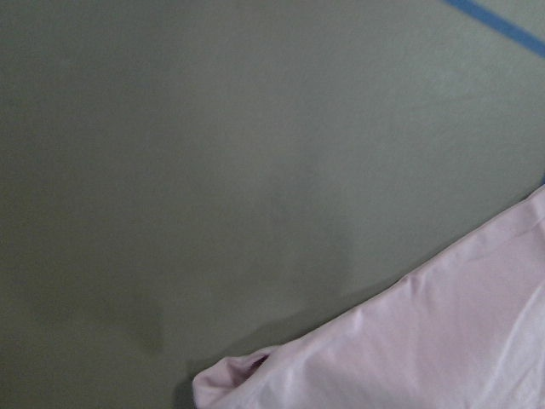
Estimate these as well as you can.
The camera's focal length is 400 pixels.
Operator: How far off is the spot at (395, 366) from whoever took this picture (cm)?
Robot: 20cm
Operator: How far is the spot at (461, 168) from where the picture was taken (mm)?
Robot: 217mm
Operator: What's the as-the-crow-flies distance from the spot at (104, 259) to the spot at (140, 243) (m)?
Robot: 0.02m
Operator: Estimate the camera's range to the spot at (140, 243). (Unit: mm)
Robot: 192mm
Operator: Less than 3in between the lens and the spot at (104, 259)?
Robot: no
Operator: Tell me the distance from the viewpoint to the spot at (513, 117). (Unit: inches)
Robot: 9in
